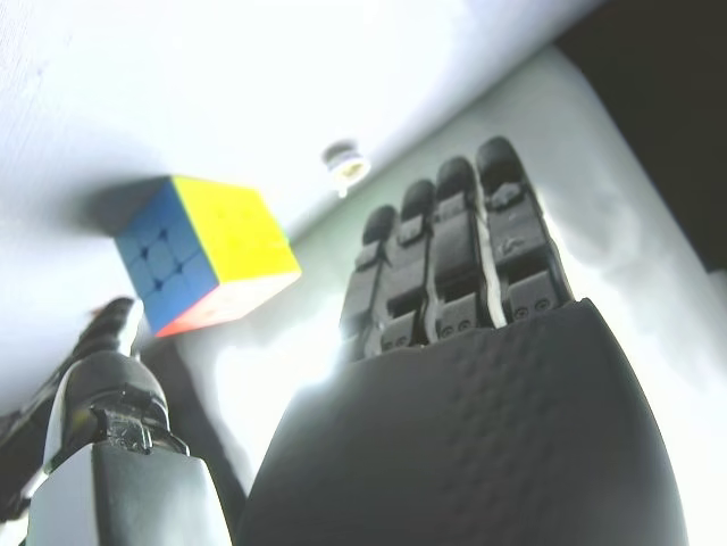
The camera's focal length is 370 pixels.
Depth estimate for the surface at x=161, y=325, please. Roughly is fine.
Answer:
roughly 28 centimeters
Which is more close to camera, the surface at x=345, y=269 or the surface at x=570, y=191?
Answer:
the surface at x=570, y=191
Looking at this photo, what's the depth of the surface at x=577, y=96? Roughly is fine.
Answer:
roughly 37 centimeters
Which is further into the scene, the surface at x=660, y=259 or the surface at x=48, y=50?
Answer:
the surface at x=660, y=259
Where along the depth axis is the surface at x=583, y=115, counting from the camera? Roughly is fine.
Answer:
roughly 37 centimeters
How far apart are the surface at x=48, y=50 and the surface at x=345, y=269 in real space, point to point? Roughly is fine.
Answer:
roughly 36 centimeters
